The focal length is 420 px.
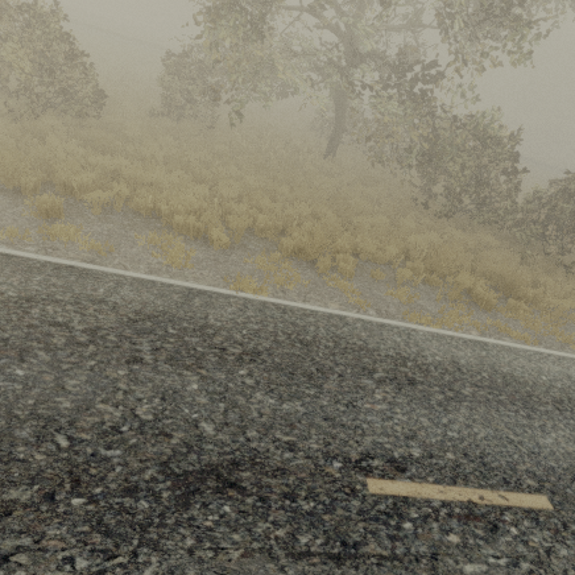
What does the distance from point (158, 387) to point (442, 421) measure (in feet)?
11.7

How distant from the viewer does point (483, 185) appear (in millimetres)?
13864

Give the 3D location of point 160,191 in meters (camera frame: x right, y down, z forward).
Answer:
(-3.10, -2.25, 10.61)

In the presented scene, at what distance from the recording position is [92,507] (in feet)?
10.4

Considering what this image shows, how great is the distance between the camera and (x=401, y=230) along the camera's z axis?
12.2m

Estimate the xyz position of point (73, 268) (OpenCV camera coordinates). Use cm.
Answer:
(-321, -25, 637)

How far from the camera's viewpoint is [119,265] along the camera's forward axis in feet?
23.1

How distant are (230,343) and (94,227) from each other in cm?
420

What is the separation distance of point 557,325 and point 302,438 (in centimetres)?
826

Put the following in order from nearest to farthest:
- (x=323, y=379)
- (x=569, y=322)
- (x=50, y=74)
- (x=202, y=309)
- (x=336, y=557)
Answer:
(x=336, y=557), (x=323, y=379), (x=202, y=309), (x=569, y=322), (x=50, y=74)

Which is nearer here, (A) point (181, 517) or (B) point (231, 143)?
(A) point (181, 517)

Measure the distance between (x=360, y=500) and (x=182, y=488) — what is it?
1712 millimetres

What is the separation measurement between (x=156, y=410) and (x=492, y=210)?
14.5m

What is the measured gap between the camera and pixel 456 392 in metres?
6.02

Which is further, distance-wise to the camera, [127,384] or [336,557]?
[127,384]

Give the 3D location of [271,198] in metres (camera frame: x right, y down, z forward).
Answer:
(-0.46, -2.37, 12.04)

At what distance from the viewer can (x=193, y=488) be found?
3.55m

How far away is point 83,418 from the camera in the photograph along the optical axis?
12.8 ft

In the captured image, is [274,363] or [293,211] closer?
[274,363]

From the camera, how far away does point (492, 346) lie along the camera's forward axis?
7.79 m

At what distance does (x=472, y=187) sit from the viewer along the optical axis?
47.4 ft

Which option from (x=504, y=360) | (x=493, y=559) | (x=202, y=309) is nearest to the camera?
(x=493, y=559)

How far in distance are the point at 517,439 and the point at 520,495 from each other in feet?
3.35
